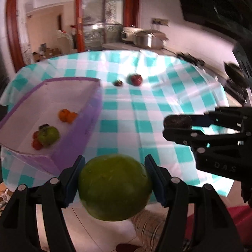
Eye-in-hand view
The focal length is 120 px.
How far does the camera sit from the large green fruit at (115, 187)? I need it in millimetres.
70 millimetres
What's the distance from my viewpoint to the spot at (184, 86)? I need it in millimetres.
489 millimetres
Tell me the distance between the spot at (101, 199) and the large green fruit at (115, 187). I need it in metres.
0.013 metres
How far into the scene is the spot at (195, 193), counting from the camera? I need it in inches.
2.5 inches
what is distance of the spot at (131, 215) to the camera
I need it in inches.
2.8 inches
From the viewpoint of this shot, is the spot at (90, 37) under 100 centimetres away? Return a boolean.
false
